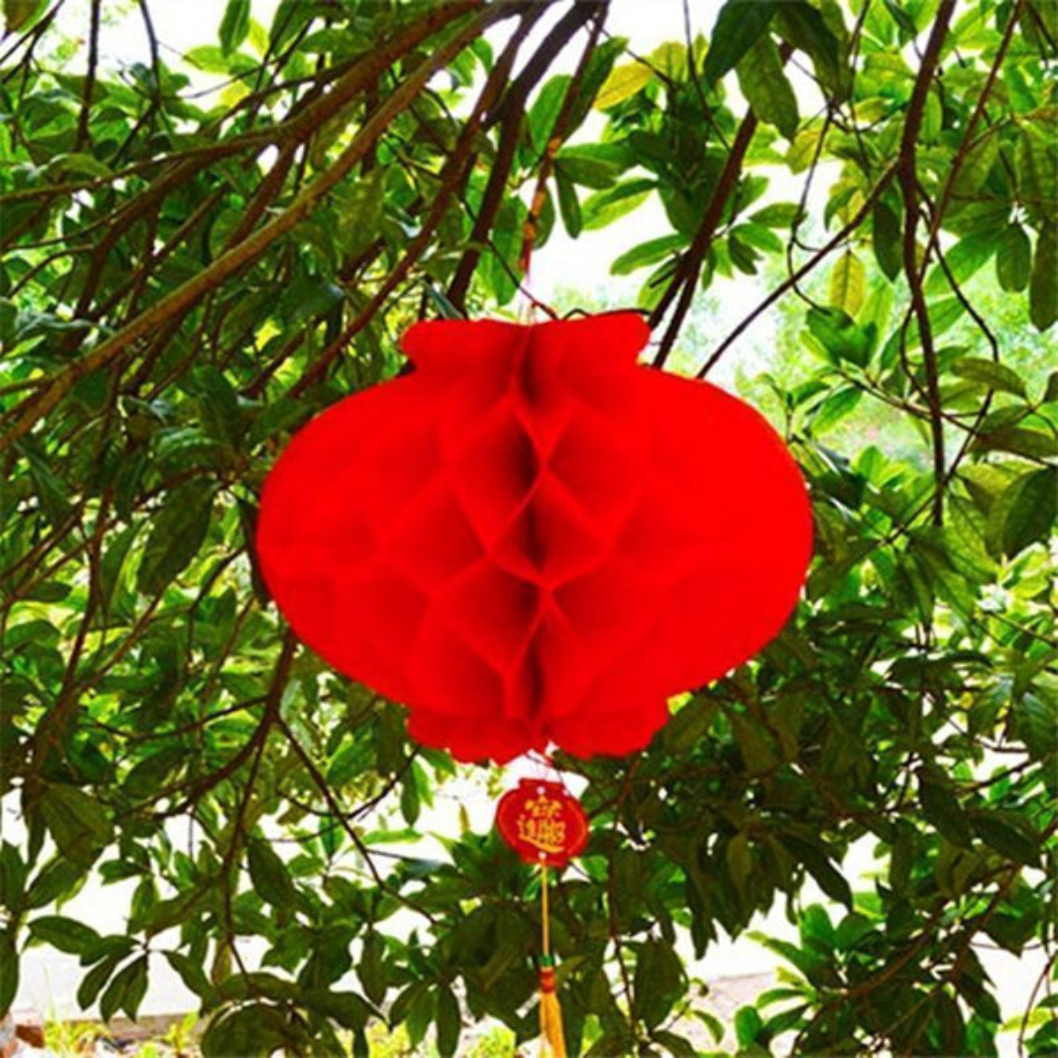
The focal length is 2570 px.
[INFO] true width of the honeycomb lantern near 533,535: 23 cm.
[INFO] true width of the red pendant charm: 4 cm.
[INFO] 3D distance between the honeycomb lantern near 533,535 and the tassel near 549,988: 39 cm.
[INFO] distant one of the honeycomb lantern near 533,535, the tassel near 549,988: The tassel.
